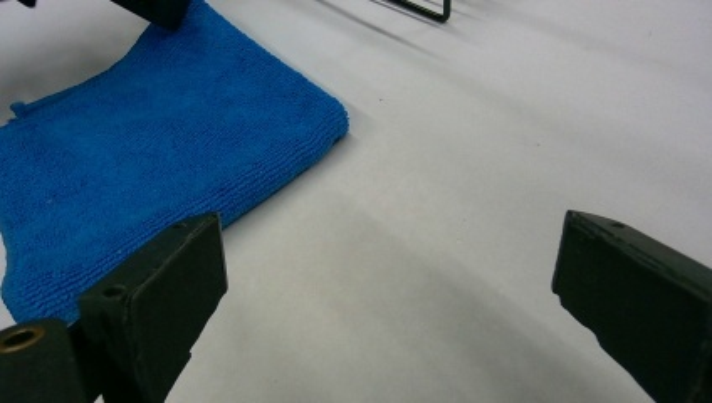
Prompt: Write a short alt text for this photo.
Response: A folded blue cloth on a white surface, seen between the black jaws of a gripper.

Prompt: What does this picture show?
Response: A gripper's two dark jaws are open over a white surface with a blue textured cloth on the left and part of a thin black frame at the top edge.

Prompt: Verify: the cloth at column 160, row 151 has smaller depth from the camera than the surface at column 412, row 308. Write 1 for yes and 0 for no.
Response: 0

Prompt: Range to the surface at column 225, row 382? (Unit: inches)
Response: 5.2

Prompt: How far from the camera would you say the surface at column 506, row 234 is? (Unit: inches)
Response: 5.7

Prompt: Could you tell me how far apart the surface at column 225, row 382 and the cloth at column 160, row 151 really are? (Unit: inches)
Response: 4.7

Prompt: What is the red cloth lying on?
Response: The cloth is blue, not red; it's on a white surface.

